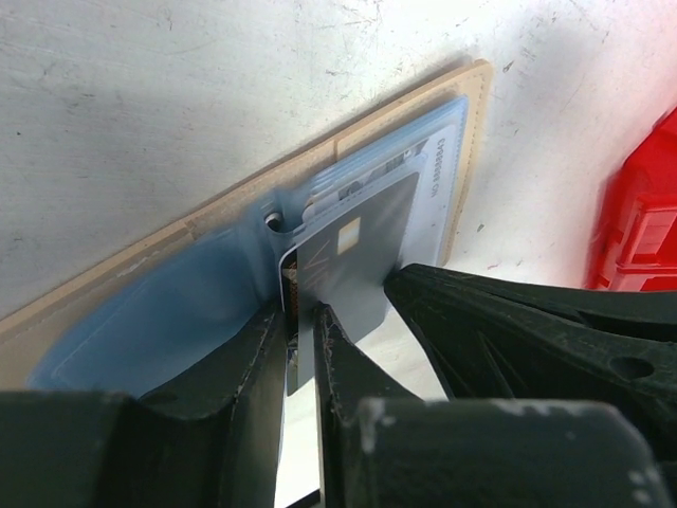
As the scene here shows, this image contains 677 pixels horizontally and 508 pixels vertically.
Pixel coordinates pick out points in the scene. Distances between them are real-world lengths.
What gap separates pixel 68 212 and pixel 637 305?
15.4cm

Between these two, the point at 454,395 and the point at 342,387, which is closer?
the point at 342,387

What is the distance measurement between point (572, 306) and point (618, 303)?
0.013 meters

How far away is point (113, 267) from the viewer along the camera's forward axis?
10.3cm

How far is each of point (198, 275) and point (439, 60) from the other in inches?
3.63

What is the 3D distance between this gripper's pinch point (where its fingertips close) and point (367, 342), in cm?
8.3

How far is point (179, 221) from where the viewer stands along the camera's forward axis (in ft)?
0.354

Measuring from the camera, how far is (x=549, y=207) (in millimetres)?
280

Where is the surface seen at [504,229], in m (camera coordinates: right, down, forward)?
(0.089, -0.013, 0.251)

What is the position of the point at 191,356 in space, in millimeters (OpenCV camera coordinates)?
(-43, 30, 132)

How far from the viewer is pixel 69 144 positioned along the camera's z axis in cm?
8.1

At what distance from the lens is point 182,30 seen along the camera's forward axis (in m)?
0.083

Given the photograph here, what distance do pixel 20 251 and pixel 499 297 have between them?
13.2 cm

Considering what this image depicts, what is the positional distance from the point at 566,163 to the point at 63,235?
24.5 centimetres

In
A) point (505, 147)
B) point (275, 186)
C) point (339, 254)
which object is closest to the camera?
point (275, 186)

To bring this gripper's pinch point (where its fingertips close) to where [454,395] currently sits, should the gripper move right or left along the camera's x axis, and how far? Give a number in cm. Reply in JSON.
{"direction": "right", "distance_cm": 5.4}

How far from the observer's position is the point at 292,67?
104mm

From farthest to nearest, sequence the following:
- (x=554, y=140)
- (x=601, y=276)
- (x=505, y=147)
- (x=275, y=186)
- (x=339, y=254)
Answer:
(x=601, y=276) > (x=554, y=140) > (x=505, y=147) > (x=339, y=254) > (x=275, y=186)

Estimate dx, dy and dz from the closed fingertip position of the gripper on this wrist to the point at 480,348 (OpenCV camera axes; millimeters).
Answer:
(59, 12, 1)

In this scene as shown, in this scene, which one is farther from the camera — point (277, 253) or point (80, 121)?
point (277, 253)

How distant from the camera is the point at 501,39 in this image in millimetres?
148

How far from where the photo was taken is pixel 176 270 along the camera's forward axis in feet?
0.365

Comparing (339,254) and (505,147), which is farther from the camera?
(505,147)

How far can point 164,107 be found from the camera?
0.089 m

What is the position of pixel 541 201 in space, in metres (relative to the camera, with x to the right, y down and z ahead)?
(0.113, -0.029, 0.263)

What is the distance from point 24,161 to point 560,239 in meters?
0.335

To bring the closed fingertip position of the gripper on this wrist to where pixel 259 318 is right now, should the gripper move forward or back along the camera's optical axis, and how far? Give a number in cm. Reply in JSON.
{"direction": "back", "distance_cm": 2.5}
